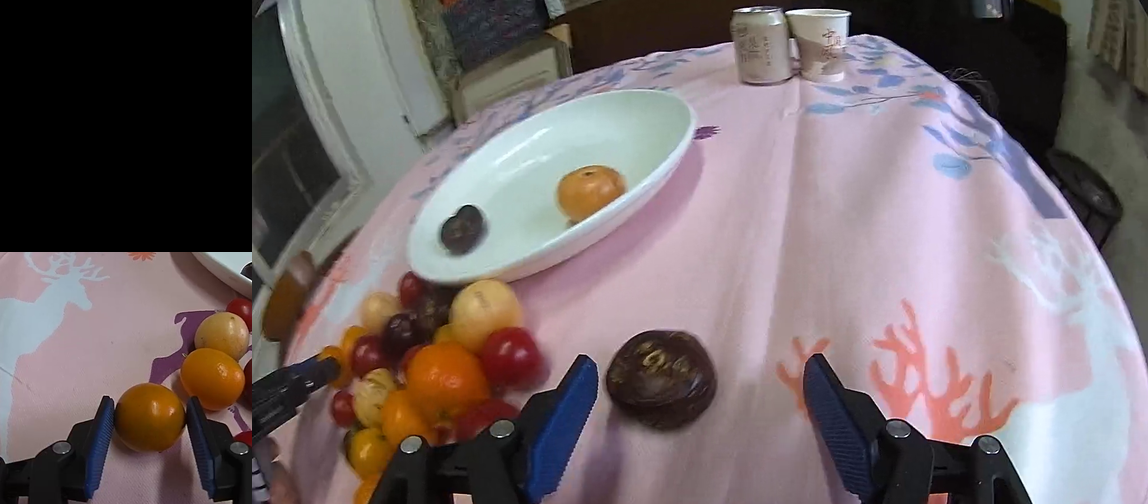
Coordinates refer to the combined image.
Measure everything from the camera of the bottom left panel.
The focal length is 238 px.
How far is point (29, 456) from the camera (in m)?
0.111
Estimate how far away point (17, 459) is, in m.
0.108
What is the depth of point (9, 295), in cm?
18.4
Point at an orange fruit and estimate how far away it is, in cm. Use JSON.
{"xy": [150, 416], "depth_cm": 10.7}
